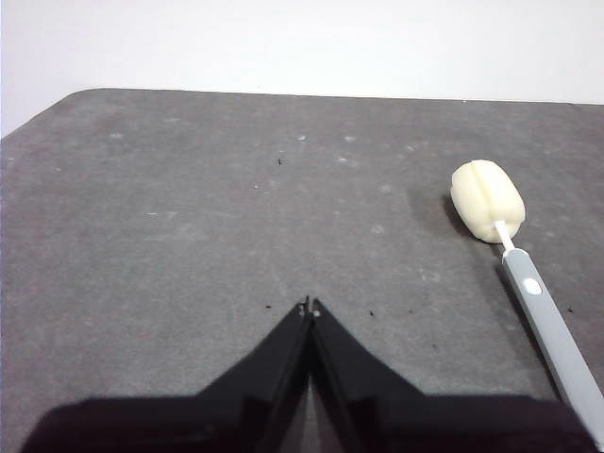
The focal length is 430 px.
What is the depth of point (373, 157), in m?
0.527
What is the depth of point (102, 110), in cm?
61.9
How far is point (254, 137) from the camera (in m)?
0.563
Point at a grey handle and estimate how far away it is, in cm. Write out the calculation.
Location: (573, 377)
Opposite edges: (545, 356), (574, 340)
Apparent size = √((574 − 545)² + (356 − 340)²) = 33 px
Real size ≈ 2.0 cm
Depth = focal length × real size / apparent size = 430 × 2.0 / 33 = 26.1 cm
